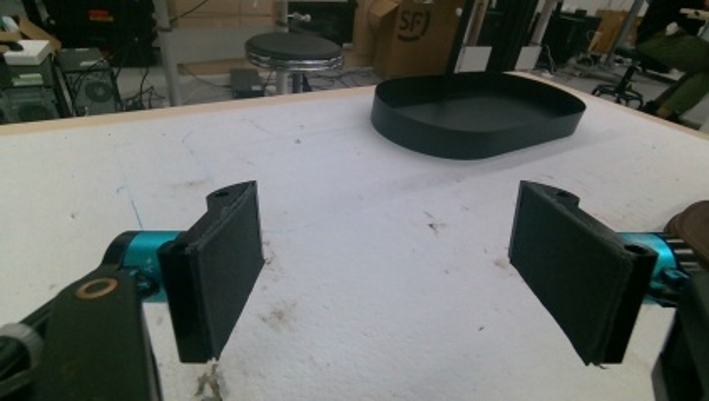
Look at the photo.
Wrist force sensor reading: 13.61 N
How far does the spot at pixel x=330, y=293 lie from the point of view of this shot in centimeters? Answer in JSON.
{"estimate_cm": 19.8}

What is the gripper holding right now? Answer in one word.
Nothing

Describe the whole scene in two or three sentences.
Two dark gripper fingers with blue-green fittings reach over a white, marked tabletop, with a black tray toward the far side. Behind the table are a round stool, a cardboard box, computer cases and loose cables. Part of a seated person can be seen at the right edge.

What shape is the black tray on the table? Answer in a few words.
A long, rounded oval

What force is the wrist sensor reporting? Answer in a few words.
13.61 N

